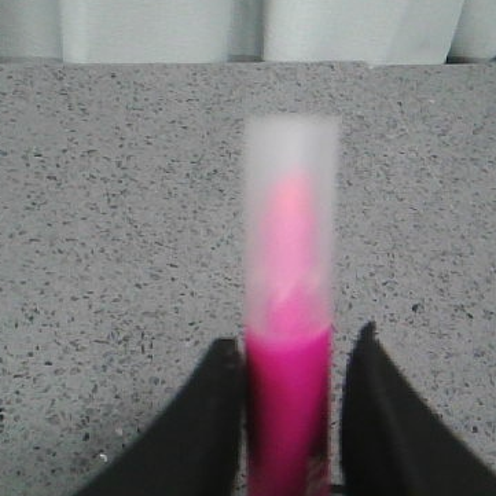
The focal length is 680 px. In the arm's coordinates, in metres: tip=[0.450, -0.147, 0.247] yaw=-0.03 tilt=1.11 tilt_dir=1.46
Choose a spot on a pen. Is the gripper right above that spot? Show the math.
Pen: at (291, 348)
Where the gripper would land: (296, 388)
Gap right in the image ≈ -0.004 m
Gap up in the image ≈ -0.001 m
Image right, in the arm's axes = (cos(yaw), sin(yaw)) = (cos(-0.03), sin(-0.03)) = (1.000, -0.030)
Image up, in the arm's axes = (-sin(yaw), cos(yaw)) = (0.030, 1.000)
Move = gap right × image right + gap up × image up = -0.004 × (1.000, -0.030) + (-0.001) × (0.030, 1.000) = (-0.004, -0.001) m
Target = tip + move = (0.450, -0.147) + (-0.004, -0.001) = (0.446, -0.148) m
Length of the move = √((-0.004)² + (-0.001)²) = 0.004 m
Lined up (within 0.02 m)? 0.004 < 0.02, so yes
